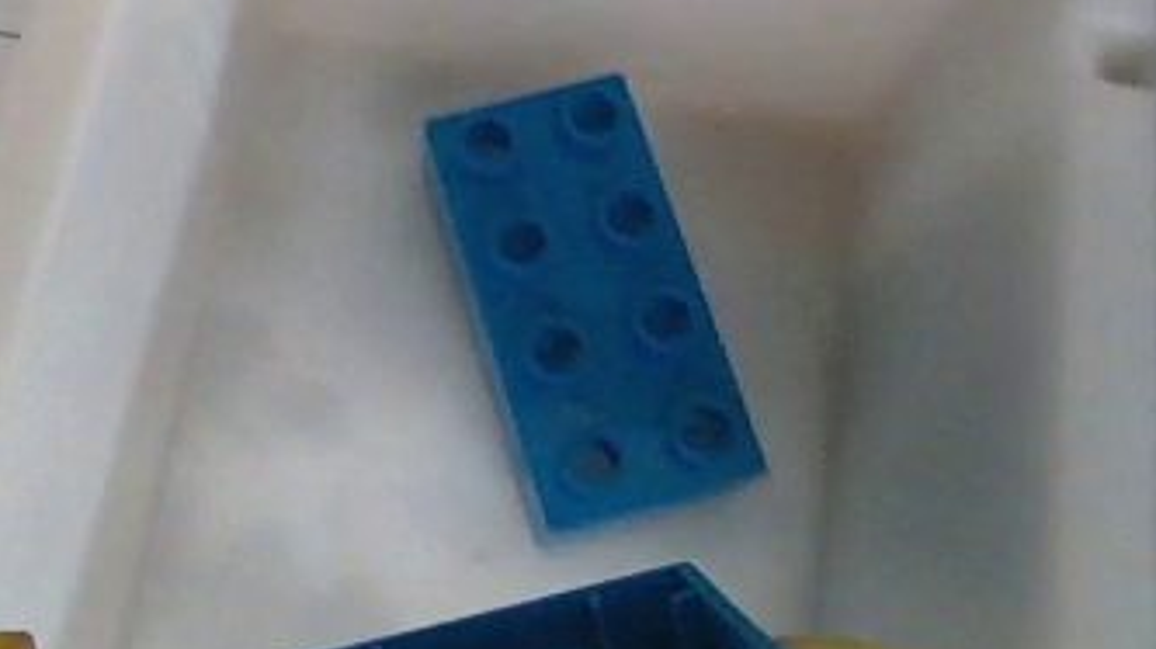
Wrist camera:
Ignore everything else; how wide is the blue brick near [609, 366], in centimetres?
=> 3.1 centimetres.
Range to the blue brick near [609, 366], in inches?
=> 7.4 inches.
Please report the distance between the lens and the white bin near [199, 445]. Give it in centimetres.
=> 20.5 centimetres.
